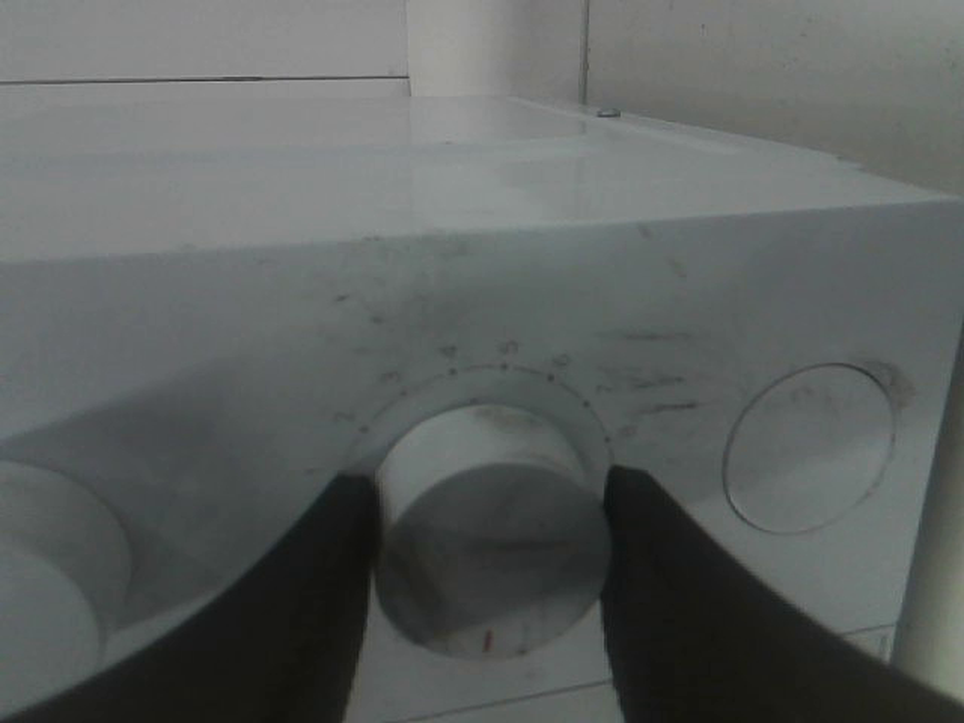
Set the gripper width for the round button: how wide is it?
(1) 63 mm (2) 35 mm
2
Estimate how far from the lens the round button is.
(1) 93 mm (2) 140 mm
2
